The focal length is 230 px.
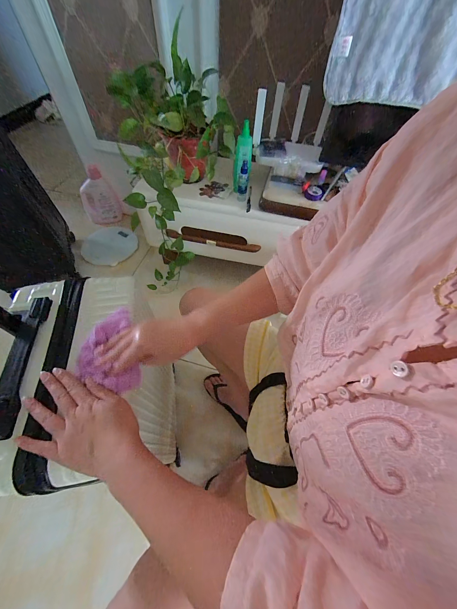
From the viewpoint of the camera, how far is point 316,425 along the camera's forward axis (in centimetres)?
21.9

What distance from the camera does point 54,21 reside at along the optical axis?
695mm

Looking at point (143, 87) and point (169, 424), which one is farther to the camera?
point (169, 424)

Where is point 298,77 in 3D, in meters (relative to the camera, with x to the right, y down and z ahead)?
(0.200, -0.656, 0.681)

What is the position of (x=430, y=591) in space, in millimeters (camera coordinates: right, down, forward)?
(102, 145, 118)

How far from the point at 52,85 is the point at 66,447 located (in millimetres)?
1309

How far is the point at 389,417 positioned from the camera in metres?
0.161

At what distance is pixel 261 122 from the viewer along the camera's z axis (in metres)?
0.806

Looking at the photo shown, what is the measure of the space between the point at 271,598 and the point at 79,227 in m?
1.416

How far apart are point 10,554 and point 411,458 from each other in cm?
97.7

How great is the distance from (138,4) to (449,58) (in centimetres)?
72.9

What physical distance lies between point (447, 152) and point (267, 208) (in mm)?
601

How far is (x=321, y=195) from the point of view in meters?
0.684

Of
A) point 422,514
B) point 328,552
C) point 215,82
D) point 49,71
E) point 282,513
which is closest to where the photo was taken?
point 422,514

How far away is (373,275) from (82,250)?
1.142 metres

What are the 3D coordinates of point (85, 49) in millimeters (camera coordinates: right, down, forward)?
(-469, -835, 766)

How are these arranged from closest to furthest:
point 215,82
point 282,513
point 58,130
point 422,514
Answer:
point 422,514 < point 282,513 < point 215,82 < point 58,130

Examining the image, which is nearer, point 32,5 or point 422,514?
point 422,514

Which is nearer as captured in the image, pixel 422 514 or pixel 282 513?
pixel 422 514

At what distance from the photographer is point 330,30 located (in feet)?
1.944

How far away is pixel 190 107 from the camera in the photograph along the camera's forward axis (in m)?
0.641

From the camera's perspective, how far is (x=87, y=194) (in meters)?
1.026

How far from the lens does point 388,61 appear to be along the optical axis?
516mm
